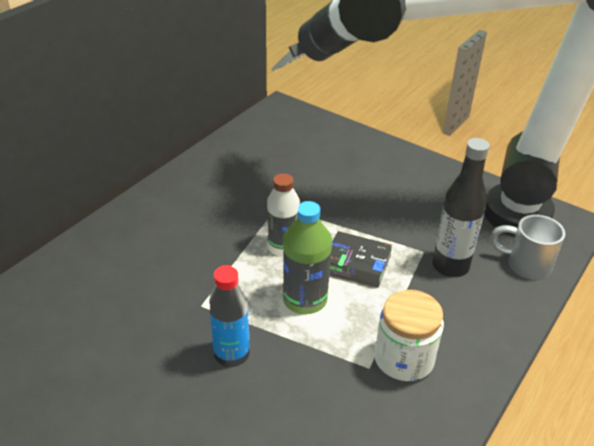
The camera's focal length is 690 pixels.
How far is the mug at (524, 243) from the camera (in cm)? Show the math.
True span ≈ 9.5 cm
Edges: (514, 272), (535, 215)
Span in the image = √((535 - 514)² + (272 - 215)²) = 61 px
Depth = focal length · true span / span in the image = 690 · 9.5 / 61 = 107.5 cm
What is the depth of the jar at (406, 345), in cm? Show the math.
True span ≈ 11.9 cm
Edges: (401, 379), (416, 291)
Span in the image = √((416 - 401)² + (379 - 291)²) = 89 px
Depth = focal length · true span / span in the image = 690 · 11.9 / 89 = 92.3 cm
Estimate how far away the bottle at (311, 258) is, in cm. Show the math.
True span ≈ 6.6 cm
Edges: (283, 258), (330, 258)
Span in the image = 330 - 283 = 47 px
Depth = focal length · true span / span in the image = 690 · 6.6 / 47 = 96.9 cm
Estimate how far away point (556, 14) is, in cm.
378.1
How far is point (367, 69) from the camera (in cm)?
326.7
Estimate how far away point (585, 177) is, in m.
2.643
